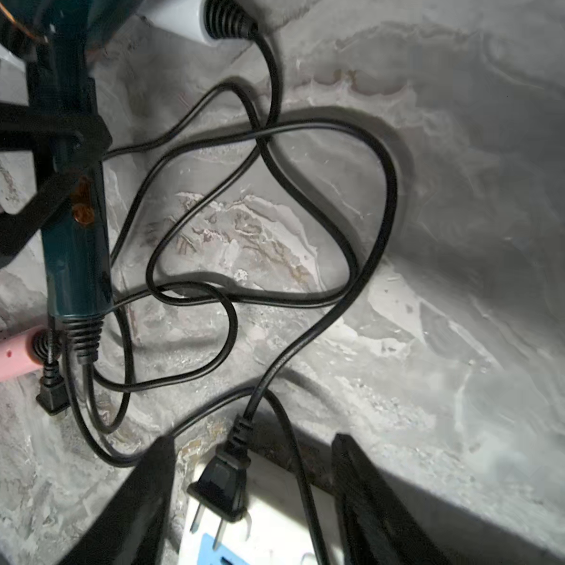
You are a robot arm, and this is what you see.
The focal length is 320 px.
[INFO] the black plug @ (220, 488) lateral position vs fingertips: left 1.4 cm
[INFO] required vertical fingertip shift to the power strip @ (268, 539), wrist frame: down 8.3 cm
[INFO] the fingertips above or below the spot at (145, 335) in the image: below
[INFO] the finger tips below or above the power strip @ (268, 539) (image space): above
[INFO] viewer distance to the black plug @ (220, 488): 8.3 cm
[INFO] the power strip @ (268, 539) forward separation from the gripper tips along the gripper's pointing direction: 2.0 cm
